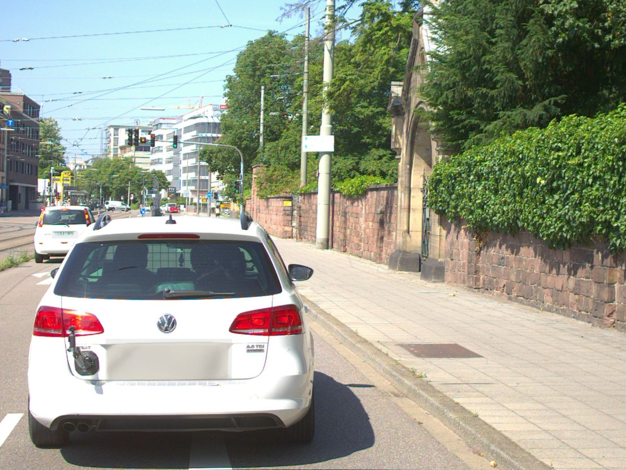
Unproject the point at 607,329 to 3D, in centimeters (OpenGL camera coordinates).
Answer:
(332, -105, -1514)

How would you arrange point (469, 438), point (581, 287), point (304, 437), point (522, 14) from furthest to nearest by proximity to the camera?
point (522, 14) → point (581, 287) → point (469, 438) → point (304, 437)

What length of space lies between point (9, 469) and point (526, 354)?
6.16m

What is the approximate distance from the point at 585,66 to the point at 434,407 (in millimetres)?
15685

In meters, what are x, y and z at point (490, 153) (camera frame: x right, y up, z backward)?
(2.75, 1.26, -20.90)

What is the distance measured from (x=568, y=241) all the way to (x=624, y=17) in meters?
5.90

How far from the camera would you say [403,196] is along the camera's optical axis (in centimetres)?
3010

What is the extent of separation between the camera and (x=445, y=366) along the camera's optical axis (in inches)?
474

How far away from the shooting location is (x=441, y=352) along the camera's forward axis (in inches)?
527

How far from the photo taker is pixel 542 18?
21.7 meters

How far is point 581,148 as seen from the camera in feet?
52.3

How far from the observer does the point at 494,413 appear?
30.5 feet

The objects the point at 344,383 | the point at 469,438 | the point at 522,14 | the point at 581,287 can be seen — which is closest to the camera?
the point at 469,438

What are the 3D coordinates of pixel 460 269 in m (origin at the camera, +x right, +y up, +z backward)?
(2.71, -0.63, -24.67)

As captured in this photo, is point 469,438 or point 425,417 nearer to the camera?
point 469,438

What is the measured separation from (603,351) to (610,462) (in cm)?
565

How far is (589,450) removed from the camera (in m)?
7.82

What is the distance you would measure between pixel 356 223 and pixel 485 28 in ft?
60.5

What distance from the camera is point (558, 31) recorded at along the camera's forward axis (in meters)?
21.2

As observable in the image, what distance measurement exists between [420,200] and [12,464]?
2184 cm

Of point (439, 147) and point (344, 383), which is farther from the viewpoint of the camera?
point (439, 147)

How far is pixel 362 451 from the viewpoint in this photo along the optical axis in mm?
8200

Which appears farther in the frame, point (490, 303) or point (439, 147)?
point (439, 147)
